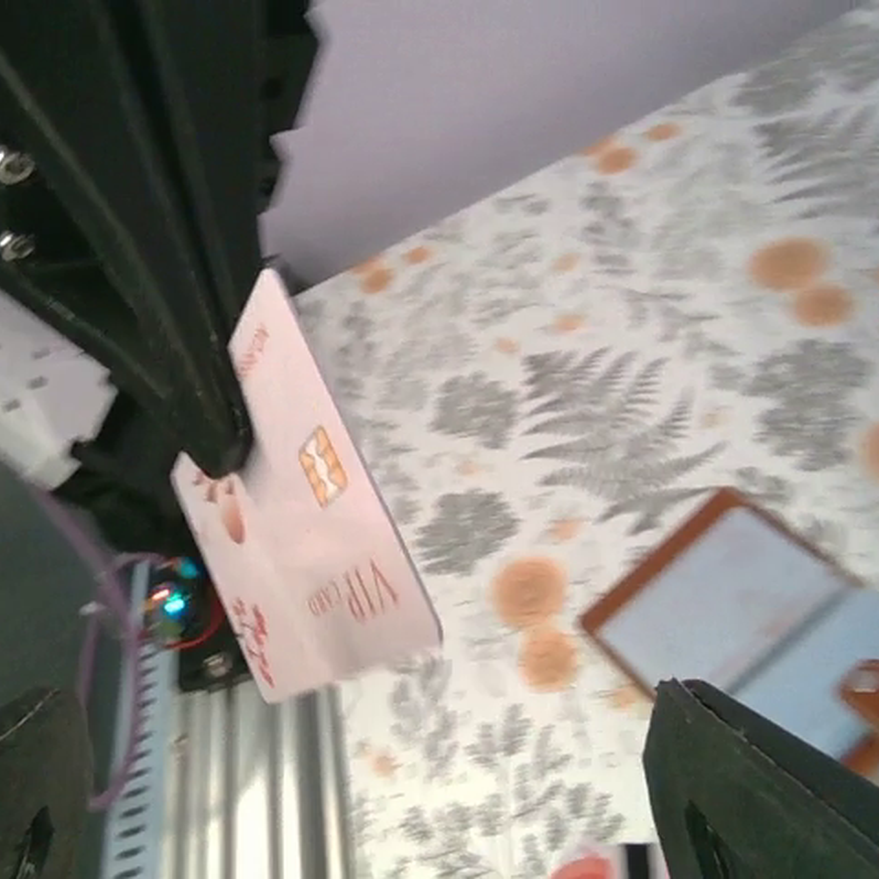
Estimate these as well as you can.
### Does a forward move of 9 cm leave the gripper's fingertips short of the card holder at (878, 722)? Return a boolean.
true

### How should the card holder at (878, 722) be displaced, using the camera's left/right, up/down and forward/back directions, so that it sits where the pale pinkish-white credit card at (306, 557) is? In centimeters, please. Roughly is fine.
left 18 cm, up 8 cm, back 15 cm

